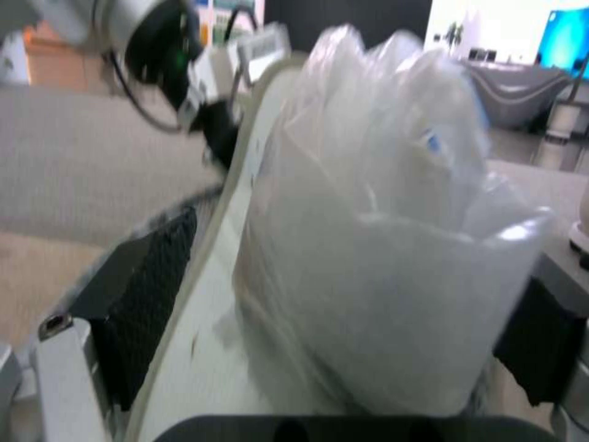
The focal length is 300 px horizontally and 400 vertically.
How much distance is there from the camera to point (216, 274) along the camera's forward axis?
0.689 ft

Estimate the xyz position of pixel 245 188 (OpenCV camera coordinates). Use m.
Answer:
(-0.038, -0.019, 0.226)

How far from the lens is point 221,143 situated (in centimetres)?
24.7

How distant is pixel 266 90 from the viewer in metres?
0.22

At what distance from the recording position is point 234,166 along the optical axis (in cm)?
22.8

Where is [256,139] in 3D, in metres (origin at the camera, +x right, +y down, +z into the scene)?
(-0.029, -0.047, 0.227)

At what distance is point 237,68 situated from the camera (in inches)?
9.34

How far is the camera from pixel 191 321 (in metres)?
0.20

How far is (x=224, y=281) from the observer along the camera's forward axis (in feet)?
0.69

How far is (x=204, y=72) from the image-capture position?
0.779 ft

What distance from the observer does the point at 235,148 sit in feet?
0.76
